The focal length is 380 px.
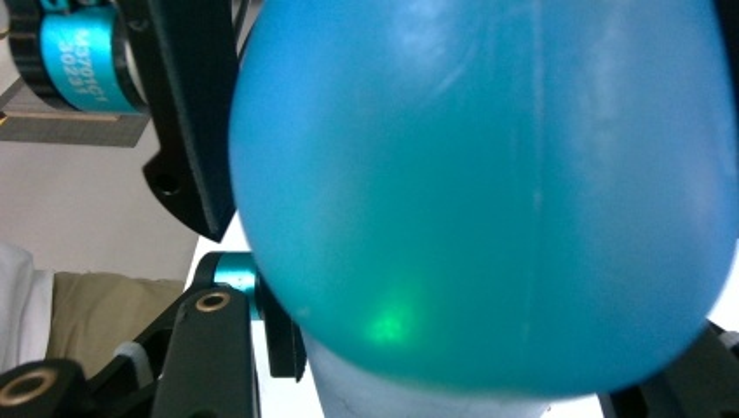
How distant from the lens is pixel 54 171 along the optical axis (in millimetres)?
1128

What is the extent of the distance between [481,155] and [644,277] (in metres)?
0.029

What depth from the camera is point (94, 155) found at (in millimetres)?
1204

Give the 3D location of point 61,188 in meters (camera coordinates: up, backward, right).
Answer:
(0.057, -1.090, -0.891)

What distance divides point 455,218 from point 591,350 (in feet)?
0.092

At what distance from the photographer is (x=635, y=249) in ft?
0.172

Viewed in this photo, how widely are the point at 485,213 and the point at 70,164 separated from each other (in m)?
1.454

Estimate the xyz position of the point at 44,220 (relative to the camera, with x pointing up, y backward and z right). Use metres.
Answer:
(-0.031, -1.010, -0.872)

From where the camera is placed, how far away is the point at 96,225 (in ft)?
3.382

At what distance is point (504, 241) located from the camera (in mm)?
54

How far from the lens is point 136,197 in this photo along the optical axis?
112.3 centimetres

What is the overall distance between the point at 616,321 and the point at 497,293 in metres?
0.017

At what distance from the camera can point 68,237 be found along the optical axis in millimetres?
985

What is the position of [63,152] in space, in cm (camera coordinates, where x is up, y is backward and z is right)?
(17.8, -118.5, -96.2)

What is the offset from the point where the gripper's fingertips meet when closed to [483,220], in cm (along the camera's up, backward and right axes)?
(0.5, 5.9, 0.7)

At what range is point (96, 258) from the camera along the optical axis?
96.4 cm

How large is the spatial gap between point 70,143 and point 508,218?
5.056 ft

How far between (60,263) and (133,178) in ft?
1.079

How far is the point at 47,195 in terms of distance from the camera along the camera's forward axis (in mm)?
1064

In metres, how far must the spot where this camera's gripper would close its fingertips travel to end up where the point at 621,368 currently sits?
0.066
